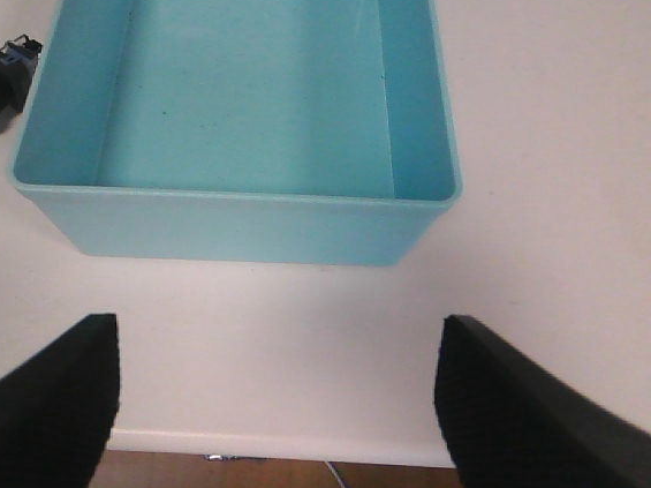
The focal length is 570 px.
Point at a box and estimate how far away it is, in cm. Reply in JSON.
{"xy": [234, 107], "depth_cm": 44.3}
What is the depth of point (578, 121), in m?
0.460
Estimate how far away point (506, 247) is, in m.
0.404
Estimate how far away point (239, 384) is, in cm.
35.0
